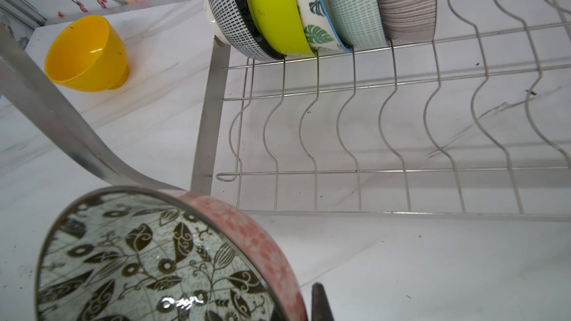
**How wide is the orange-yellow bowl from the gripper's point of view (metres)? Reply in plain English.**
roughly 0.114 metres

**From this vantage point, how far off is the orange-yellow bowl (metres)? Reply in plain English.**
Depth: 0.356 metres.

